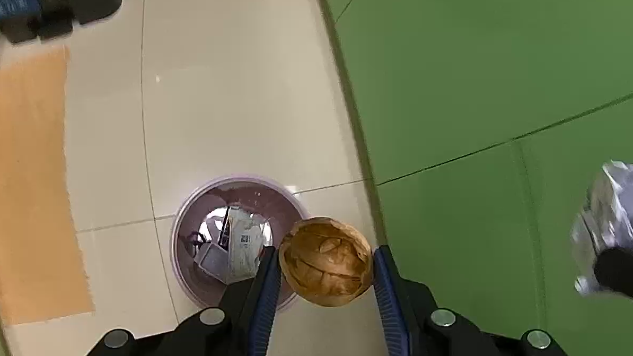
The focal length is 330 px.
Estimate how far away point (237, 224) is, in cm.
59.2
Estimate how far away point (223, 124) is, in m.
0.661
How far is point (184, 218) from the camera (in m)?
0.425
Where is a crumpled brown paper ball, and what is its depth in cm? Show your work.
Pixel: (326, 261)
Edge pixels: (325, 217), (325, 307)
Size in the image = 307 - 217 = 90 px
True size ≈ 3.4 cm
Distance = focal length * true size / size in the image = 330 * 3.4 / 90 = 12.5 cm
